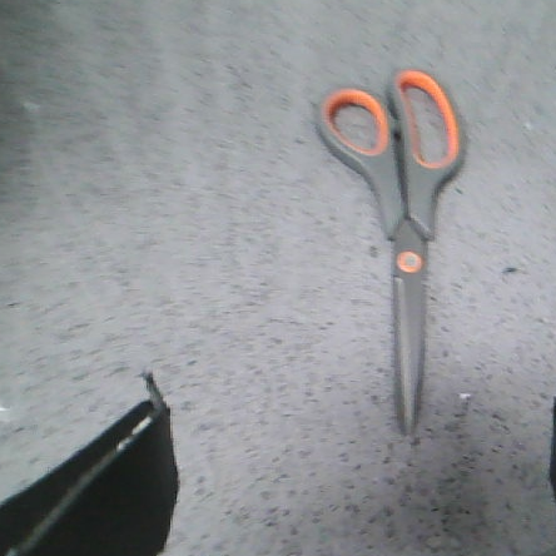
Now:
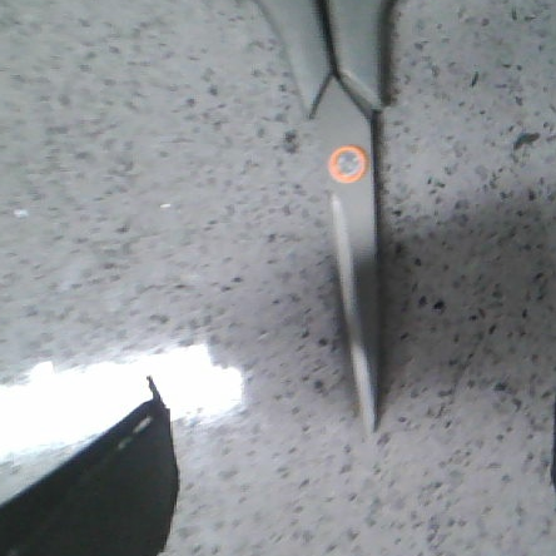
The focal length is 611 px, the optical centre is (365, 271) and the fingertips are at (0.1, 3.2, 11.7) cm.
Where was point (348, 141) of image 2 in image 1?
[411, 249]
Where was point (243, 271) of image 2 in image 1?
[335, 319]
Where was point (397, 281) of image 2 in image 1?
[430, 338]
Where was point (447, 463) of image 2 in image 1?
[458, 465]
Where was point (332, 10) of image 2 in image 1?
[409, 185]
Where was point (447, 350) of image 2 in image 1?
[460, 386]
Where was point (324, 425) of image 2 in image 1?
[376, 426]
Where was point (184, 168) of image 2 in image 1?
[308, 255]
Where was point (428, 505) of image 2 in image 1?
[444, 495]
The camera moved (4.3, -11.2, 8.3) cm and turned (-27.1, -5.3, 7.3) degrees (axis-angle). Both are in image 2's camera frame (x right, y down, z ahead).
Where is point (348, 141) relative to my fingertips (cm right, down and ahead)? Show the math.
Same point in image 1: (411, 249)
Lens distortion: small
Without the rotation = (411, 249) rotated by (27.1, 5.3, -7.3) degrees = (456, -83)
Parallax in y = -83 − 141 = -224 px
Pixels from centre = -83 − 271 = -354 px
Depth = (focal length × move down − pixels from centre × move ahead) / parallax = (611 × (-11.2) − (-354) × 8.3) / (-224) = (-6843.2 − (-2938.2)) / (-224) = -3905 / (-224) = 17.4 cm
Right of the camera = (x − centre x) × depth / focal length = (348 − 365) × 17.4 / 611 = -0.5 cm
Down from the camera = (y − centre y) × depth / focal length = (141 − 271) × 17.4 / 611 = -3.7 cm
From the fingertips = (right, down, depth) − fingertips = (-0.5, -3.7, 17.4) − (0.1, 3.2, 11.7) = (-0.6, -6.9, 5.7) cm
If I closed now, would that point be between the fingertips? no
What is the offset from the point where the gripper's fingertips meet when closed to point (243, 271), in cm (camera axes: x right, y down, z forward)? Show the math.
Same point in image 1: (335, 319)
Lens distortion: small
Without the rotation = (335, 319) rotated by (27.1, 5.3, -7.3) degrees = (379, 17)
Parallax in y = 17 − 271 = -254 px
Pixels from centre = 17 − 271 = -254 px
Depth = (focal length × move down − pixels from centre × move ahead) / parallax = (611 × (-11.2) − (-254) × 8.3) / (-254) = (-6843.2 − (-2108.2)) / (-254) = -4735 / (-254) = 18.6 cm
Right of the camera = (x − centre x) × depth / focal length = (243 − 365) × 18.6 / 611 = -3.7 cm
Down from the camera = (y − centre y) × depth / focal length = (271 − 271) × 18.6 / 611 = 0.0 cm
From the fingertips = (right, down, depth) − fingertips = (-3.7, 0.0, 18.6) − (0.1, 3.2, 11.7) = (-3.8, -3.2, 6.9) cm
If I closed now, would that point be between the fingertips? no
